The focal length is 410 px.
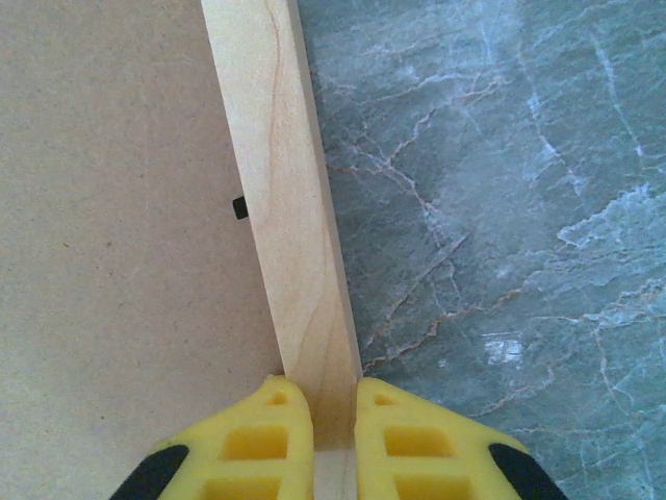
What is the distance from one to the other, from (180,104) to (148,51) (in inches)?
0.50

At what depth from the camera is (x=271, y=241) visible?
0.082 metres

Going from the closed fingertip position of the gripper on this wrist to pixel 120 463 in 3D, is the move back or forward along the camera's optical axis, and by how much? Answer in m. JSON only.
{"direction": "forward", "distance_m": 0.021}

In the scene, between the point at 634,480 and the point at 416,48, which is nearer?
the point at 416,48

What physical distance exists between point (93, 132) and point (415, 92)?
73 millimetres

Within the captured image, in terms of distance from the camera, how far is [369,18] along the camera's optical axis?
0.269 feet

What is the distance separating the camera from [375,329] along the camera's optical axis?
99 millimetres

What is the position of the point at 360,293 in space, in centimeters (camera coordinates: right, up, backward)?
(0.6, -1.1, -9.7)

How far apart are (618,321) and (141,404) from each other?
0.401ft

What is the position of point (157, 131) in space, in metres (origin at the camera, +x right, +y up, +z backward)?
(-0.040, 0.026, -0.091)

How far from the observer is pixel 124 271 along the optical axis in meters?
0.100

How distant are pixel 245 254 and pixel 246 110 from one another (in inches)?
1.34

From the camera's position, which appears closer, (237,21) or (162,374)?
(237,21)

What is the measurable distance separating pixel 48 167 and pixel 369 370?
9.1cm

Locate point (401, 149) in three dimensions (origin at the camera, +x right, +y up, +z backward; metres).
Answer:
(0.014, 0.021, -0.088)

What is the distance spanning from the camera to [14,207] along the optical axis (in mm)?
98

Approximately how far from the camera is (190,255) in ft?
0.321

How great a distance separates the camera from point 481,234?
9.1 centimetres

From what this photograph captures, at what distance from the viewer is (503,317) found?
96mm

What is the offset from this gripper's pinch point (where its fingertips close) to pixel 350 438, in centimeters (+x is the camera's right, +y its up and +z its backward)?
(0.2, -0.7, 0.3)

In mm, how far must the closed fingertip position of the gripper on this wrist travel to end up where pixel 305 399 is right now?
15

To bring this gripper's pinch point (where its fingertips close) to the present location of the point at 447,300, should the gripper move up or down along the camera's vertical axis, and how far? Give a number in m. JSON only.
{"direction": "up", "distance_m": 0.022}

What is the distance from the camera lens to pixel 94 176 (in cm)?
9.5
